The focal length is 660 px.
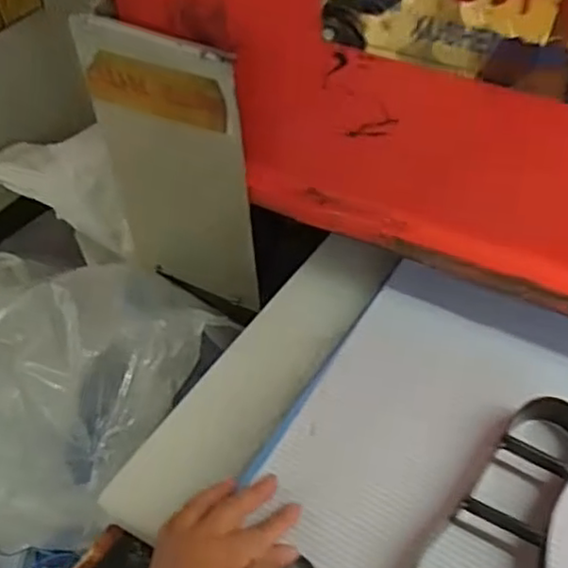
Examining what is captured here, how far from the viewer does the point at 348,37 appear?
53.3 cm

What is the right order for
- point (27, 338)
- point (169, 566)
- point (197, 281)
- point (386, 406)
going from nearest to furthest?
point (169, 566) < point (386, 406) < point (27, 338) < point (197, 281)

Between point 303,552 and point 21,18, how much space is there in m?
0.855

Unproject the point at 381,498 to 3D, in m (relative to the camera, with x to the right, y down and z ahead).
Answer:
(0.075, 0.165, 0.483)

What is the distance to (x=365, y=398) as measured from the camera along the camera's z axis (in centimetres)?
53.5

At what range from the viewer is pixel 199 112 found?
2.019 ft

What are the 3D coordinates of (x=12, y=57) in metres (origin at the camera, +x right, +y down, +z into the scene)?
(-0.374, -0.306, 1.001)

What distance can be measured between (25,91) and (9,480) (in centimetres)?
61.7

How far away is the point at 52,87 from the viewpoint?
1072mm

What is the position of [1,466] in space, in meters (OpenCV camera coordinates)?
(-0.278, 0.182, 0.646)

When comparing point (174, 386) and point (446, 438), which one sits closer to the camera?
point (446, 438)

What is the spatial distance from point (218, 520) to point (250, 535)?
26 millimetres

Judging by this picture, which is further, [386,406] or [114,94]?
[114,94]

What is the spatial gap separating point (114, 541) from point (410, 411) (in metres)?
0.262

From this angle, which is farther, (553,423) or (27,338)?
(27,338)

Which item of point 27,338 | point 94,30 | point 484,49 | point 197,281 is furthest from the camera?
point 197,281

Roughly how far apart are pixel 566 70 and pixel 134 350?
0.430 metres

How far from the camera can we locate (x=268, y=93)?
592 mm

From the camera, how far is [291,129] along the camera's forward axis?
60.1 cm

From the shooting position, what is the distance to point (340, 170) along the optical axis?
603 mm

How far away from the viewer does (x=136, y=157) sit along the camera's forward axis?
70.2 cm

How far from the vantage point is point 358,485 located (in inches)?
19.34

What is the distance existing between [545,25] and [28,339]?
56.7cm
